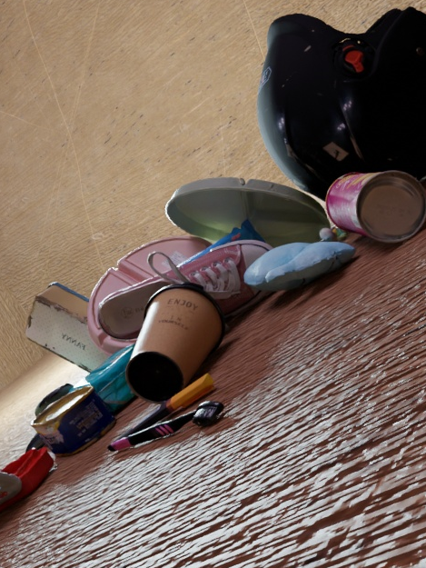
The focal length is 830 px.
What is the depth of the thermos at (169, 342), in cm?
88.0
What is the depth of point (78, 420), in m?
0.947
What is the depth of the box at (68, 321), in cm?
126.8
